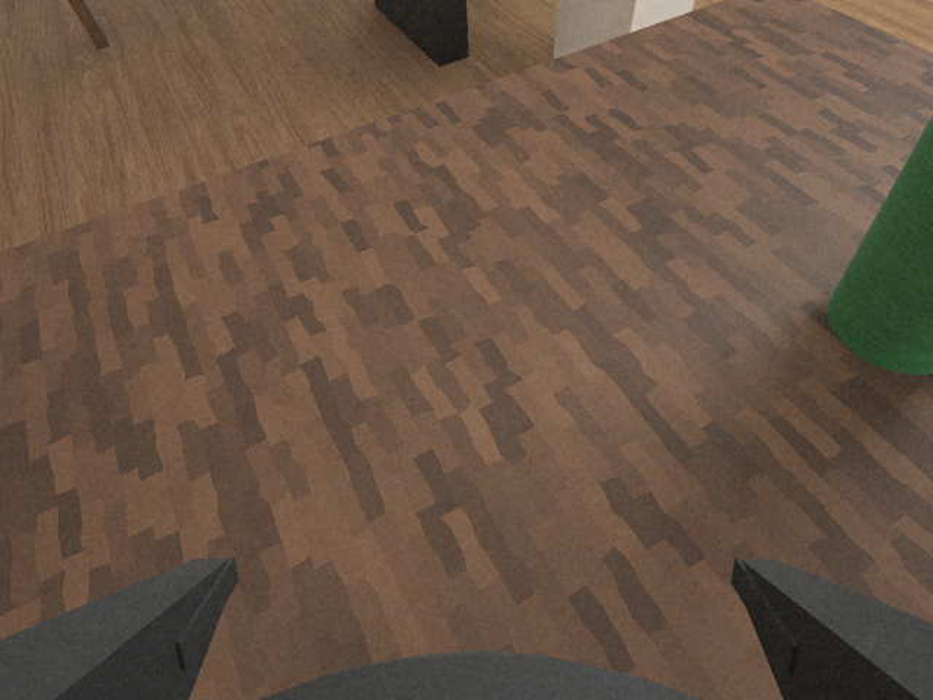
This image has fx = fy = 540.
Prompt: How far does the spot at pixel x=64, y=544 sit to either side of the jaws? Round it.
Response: left by 17 cm

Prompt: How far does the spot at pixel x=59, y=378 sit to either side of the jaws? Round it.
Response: left by 21 cm

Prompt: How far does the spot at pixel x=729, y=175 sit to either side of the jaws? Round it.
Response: right by 15 cm

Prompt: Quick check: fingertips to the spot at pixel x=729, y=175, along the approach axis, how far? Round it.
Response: ~26 cm

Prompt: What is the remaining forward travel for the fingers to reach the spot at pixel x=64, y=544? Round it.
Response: ~9 cm

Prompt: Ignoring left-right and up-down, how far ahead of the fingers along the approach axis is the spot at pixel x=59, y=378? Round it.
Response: ~16 cm

